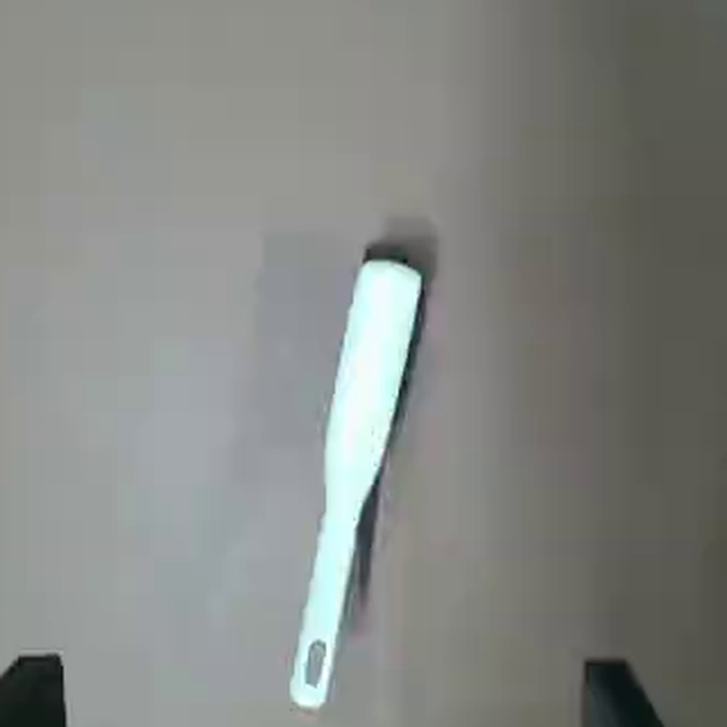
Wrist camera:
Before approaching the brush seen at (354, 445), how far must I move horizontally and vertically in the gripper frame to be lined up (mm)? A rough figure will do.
left 12; down 37
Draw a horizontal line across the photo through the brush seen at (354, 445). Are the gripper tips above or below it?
below
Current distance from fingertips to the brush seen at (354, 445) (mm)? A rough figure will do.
406
